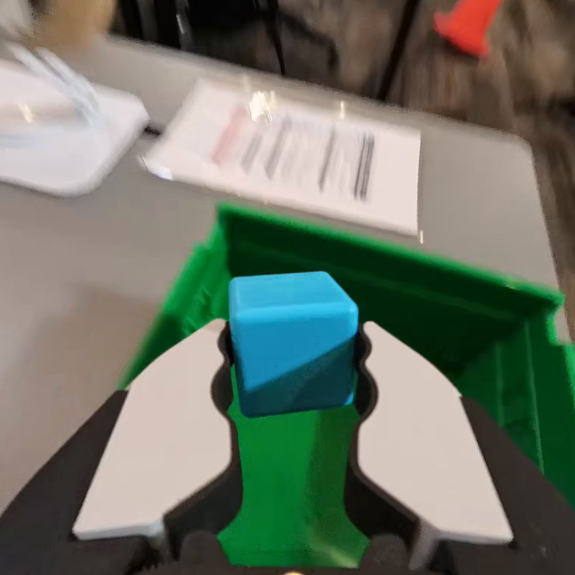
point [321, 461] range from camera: 23 cm
